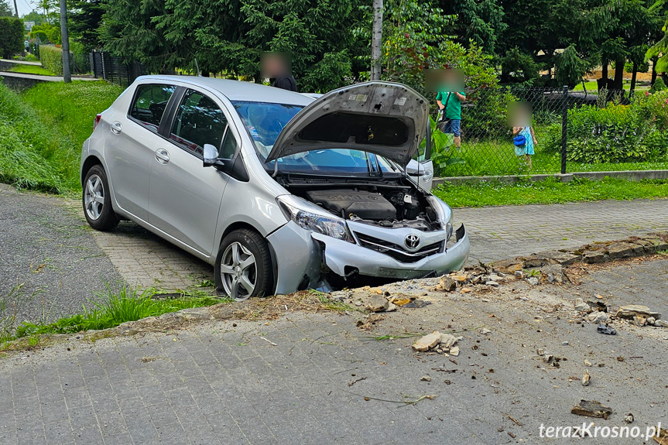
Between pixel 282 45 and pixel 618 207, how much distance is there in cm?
924

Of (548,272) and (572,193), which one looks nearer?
(548,272)

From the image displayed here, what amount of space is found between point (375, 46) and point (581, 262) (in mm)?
5901

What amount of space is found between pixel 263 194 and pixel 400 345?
182 centimetres

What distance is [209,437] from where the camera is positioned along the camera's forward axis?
124 inches

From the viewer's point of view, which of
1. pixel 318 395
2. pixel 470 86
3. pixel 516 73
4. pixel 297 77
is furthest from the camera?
pixel 516 73

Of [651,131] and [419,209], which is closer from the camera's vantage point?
[419,209]

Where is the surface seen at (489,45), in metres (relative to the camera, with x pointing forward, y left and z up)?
(24.48, -5.58, 6.35)

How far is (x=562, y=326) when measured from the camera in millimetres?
4637

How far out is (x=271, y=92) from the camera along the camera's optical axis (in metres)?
6.81

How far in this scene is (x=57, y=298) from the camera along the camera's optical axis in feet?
17.4

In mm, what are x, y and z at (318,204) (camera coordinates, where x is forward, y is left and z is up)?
(5551, 126, 145)

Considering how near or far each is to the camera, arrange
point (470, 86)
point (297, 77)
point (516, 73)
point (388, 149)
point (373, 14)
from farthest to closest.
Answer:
point (516, 73) > point (297, 77) > point (470, 86) > point (373, 14) > point (388, 149)

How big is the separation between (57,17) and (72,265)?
144ft

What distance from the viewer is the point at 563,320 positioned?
4758 mm

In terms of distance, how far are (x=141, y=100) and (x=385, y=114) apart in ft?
9.37

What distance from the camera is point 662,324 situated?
4.77 m

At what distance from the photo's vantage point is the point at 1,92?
21656 mm

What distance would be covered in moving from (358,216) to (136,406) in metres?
2.64

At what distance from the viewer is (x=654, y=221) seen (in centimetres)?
993

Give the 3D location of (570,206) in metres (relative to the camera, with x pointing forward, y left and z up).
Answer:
(11.07, -3.83, 0.26)

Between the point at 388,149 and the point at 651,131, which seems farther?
the point at 651,131

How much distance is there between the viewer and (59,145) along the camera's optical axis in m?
14.3
